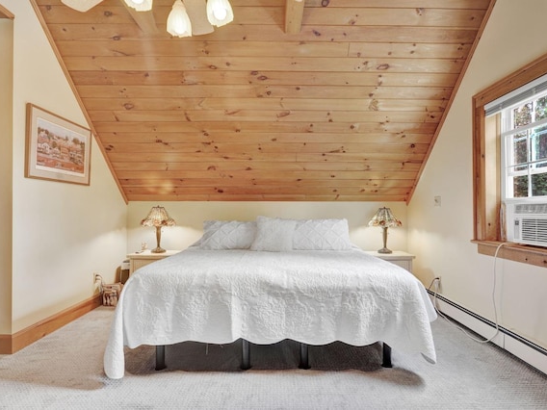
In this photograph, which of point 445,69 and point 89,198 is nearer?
point 445,69

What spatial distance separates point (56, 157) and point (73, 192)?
0.37m

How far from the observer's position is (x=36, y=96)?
2.35 metres

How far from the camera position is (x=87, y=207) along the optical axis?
9.81ft

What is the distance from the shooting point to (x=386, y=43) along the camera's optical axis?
2414 millimetres

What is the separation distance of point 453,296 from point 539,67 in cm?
189

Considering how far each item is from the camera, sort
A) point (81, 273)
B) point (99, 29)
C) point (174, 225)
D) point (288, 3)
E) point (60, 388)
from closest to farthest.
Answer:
point (60, 388) < point (288, 3) < point (99, 29) < point (81, 273) < point (174, 225)

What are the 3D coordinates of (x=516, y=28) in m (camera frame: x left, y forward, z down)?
(-1.62, 1.99, -1.17)

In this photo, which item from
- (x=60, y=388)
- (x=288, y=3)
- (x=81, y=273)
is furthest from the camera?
(x=81, y=273)

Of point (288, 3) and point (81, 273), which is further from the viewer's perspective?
point (81, 273)

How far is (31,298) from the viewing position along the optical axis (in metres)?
2.31

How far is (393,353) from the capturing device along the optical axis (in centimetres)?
206

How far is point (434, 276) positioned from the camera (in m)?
3.05

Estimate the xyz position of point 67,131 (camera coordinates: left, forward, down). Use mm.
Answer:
(1777, 2682, -637)

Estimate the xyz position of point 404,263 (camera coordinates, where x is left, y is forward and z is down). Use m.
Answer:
(-1.38, 3.16, 0.61)

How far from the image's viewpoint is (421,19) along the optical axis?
2.29m

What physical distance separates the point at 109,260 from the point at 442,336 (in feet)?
10.8

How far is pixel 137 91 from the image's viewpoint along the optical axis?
8.96 feet

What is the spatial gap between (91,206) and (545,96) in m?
3.78

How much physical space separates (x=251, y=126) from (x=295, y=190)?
0.97 metres

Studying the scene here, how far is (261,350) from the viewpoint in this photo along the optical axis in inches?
83.5

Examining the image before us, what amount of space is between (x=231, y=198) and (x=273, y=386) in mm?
2315

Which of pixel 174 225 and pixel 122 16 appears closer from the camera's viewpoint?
pixel 122 16
